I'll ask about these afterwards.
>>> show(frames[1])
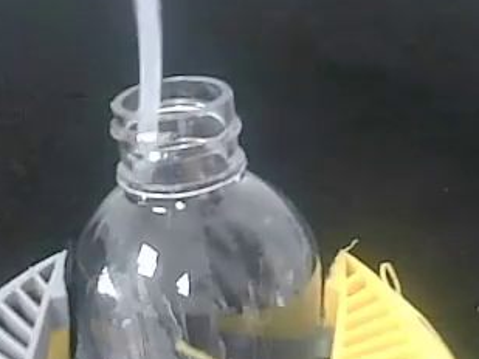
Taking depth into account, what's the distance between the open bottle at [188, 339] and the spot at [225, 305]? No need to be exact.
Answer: My estimate is 8mm.
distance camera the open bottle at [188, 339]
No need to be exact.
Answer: The camera is 114mm from the open bottle at [188, 339].
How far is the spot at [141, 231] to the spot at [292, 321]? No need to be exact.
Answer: Just about 29mm.
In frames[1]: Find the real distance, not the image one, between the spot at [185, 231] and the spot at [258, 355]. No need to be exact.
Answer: I'd say 24mm.
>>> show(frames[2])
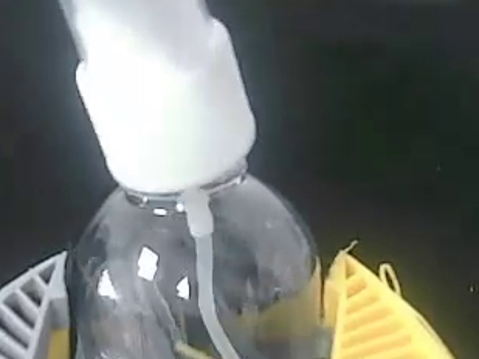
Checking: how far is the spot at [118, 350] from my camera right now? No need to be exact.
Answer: 113mm, roughly.
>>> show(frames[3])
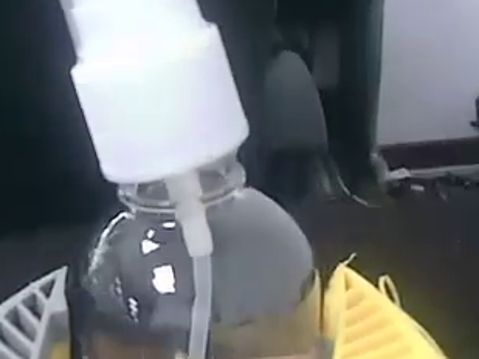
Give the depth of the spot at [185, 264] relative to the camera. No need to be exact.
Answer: It's 109mm away.
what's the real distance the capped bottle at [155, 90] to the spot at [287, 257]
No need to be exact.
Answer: Somewhere around 36mm.
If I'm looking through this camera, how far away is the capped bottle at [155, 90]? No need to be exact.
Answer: The camera is 102mm from the capped bottle at [155, 90].
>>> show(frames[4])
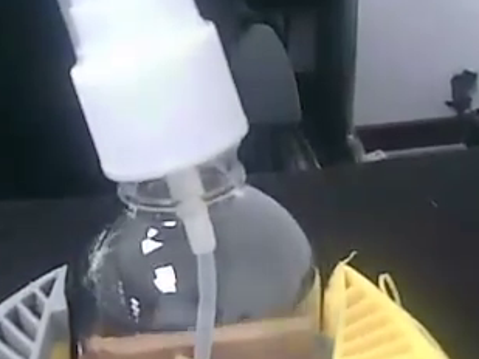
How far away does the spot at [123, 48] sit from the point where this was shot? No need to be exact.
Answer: Close to 102mm.
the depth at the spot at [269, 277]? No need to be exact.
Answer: Close to 113mm.
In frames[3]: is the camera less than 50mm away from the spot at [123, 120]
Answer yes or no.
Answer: no
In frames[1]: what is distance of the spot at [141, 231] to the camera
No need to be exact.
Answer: Looks like 114mm.
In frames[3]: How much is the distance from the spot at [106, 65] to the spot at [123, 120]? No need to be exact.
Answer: Looks like 8mm.
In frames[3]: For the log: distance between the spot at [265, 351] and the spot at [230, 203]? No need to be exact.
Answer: I get 24mm.
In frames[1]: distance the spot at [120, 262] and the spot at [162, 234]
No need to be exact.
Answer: Looks like 9mm.
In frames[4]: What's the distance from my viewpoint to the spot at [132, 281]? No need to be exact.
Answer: Close to 112mm.
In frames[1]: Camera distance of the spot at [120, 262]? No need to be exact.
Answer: The camera is 115mm from the spot at [120, 262].
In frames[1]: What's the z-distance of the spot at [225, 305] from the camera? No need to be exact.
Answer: Close to 113mm.
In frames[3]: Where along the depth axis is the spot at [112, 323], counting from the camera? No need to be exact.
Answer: The camera is 113mm from the spot at [112, 323].
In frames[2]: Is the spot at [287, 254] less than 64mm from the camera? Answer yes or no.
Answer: no
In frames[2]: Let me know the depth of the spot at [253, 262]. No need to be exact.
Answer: Its depth is about 111mm.
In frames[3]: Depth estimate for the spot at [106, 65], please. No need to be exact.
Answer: I'd say 102mm.
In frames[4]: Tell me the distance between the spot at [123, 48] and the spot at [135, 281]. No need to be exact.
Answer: It's about 37mm.
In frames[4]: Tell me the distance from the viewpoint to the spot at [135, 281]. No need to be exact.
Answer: Somewhere near 111mm.
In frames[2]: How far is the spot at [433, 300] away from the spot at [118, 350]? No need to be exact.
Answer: Approximately 248mm.
